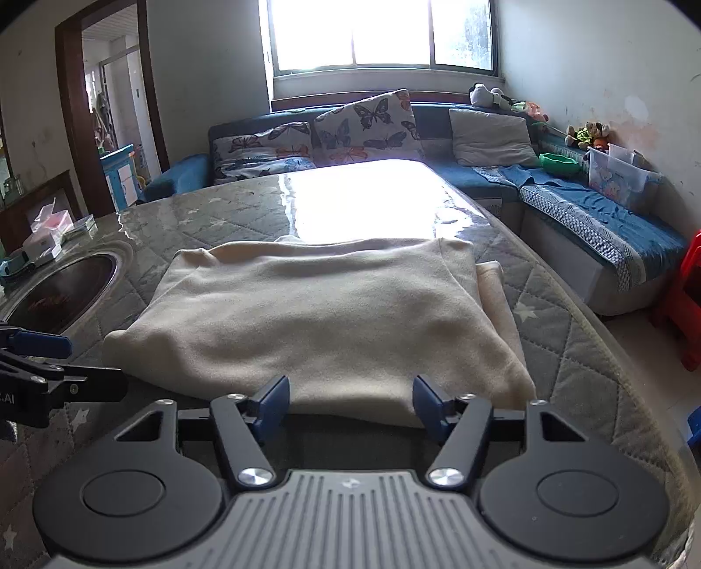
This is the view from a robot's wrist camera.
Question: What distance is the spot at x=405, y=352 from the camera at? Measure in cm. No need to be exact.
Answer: Its depth is about 18 cm.

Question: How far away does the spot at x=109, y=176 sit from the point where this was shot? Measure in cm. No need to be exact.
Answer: I'd estimate 235 cm.

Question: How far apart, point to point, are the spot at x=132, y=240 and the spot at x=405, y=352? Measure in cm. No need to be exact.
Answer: approx 45 cm

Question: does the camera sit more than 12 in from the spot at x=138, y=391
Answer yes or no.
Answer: No.

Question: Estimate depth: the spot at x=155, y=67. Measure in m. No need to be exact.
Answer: The spot at x=155, y=67 sits about 1.43 m away.

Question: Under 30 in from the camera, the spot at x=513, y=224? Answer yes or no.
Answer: No.

